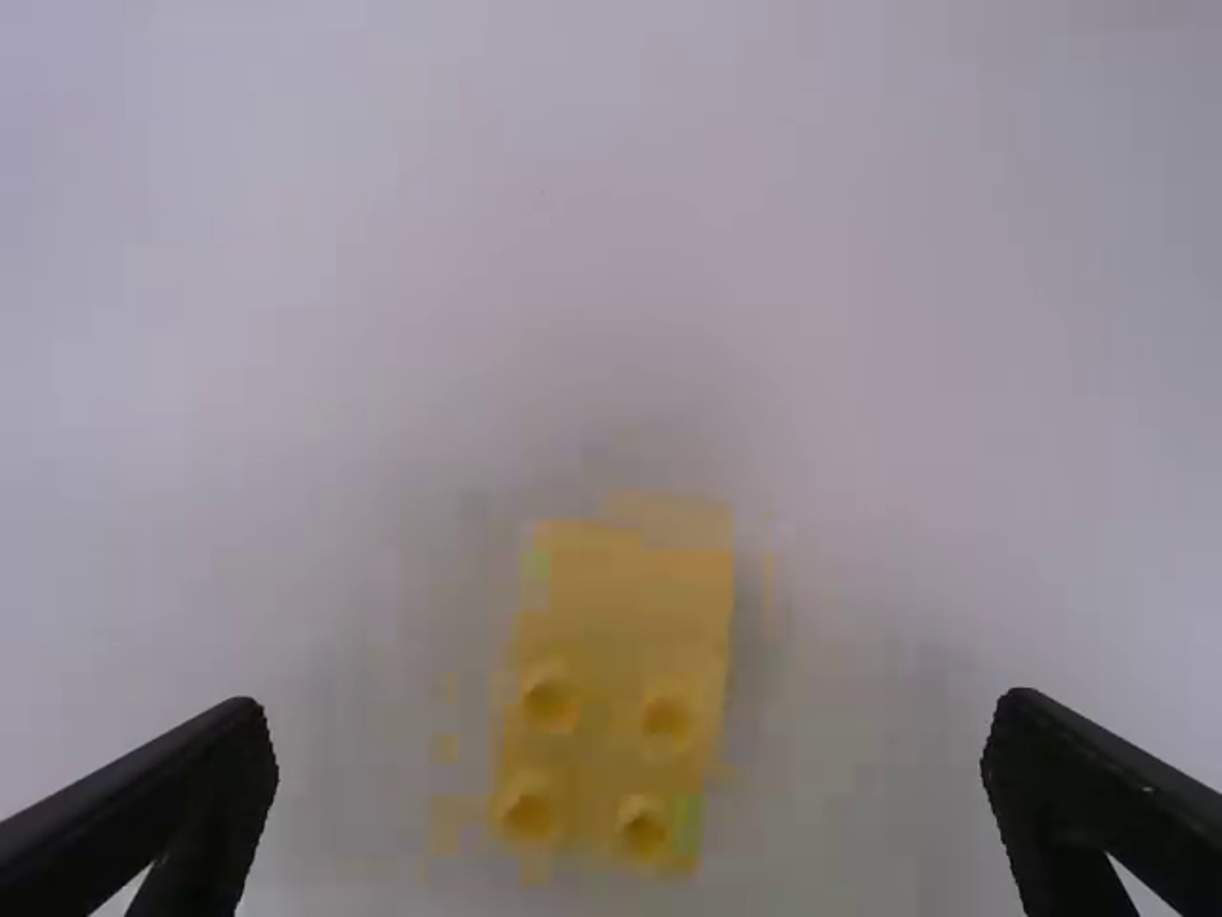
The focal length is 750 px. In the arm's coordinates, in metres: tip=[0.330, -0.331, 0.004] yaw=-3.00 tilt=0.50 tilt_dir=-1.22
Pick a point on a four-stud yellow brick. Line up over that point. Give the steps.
Four-stud yellow brick: at (621, 709)
Going straight down, the gripper lands at: (641, 705)
Error right in the image ≈ -0.002 m
Error up in the image ≈ -0.001 m
Image right, in the arm's axes = (cos(yaw), sin(yaw)) = (cos(-3.00), sin(-3.00)) = (-0.990, -0.141)
Image up, in the arm's axes = (-sin(yaw), cos(yaw)) = (0.141, -0.990)
Move = error right × image right + error up × image up = -0.002 × (-0.990, -0.141) + (-0.001) × (0.141, -0.990) = (0.002, 0.001) m
Goal = tip + move = (0.330, -0.331) + (0.002, 0.001) = (0.332, -0.330) m
Length of the move = √(0.002² + 0.001²) = 0.002 m
Lined up already (within 0.02 m)? 0.002 < 0.02, so yes
